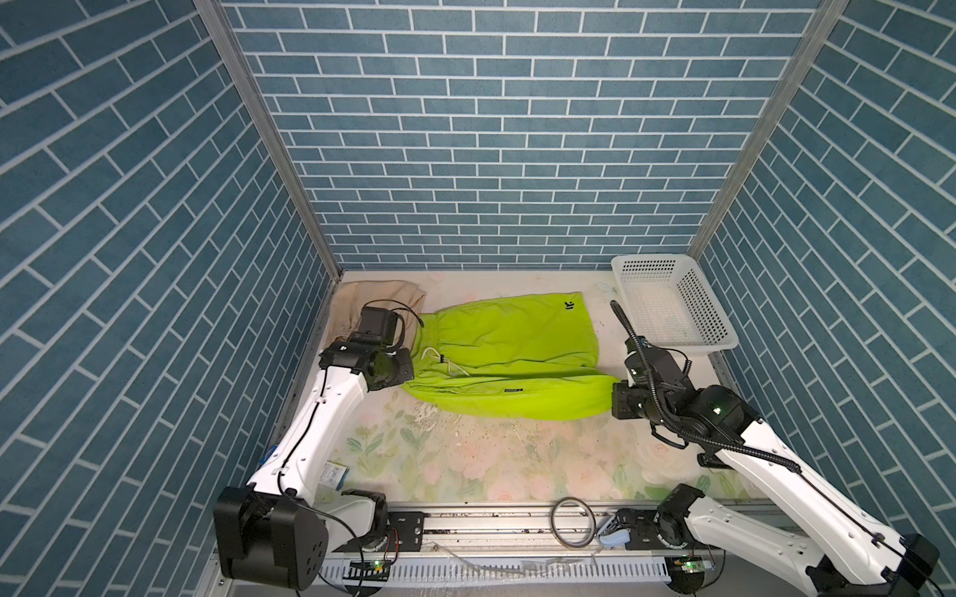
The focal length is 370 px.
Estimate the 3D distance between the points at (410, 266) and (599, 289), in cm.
65.1
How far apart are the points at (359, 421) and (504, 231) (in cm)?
68.8
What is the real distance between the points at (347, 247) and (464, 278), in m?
0.40
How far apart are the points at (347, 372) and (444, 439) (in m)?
0.43
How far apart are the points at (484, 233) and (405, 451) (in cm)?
67.7
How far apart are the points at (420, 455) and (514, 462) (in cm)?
22.1
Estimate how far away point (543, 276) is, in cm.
125.3
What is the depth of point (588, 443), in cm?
88.1
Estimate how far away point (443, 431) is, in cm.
90.4
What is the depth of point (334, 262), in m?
1.24
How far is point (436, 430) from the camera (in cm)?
89.8
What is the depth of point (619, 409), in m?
0.66
